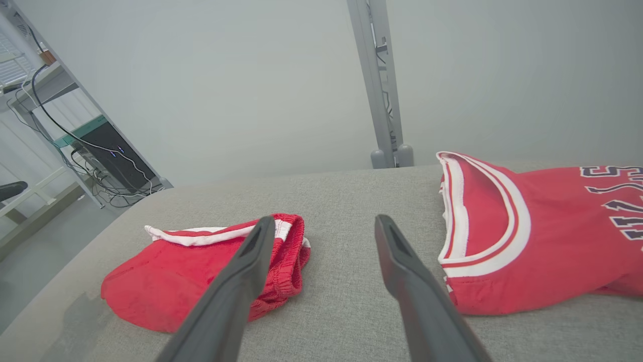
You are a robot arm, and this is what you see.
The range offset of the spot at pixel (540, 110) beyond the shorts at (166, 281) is 22.7 centimetres.
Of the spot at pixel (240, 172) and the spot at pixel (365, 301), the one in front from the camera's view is the spot at pixel (365, 301).
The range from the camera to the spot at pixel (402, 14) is 48.3 centimetres.
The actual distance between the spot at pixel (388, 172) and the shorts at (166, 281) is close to 34.4 centimetres.
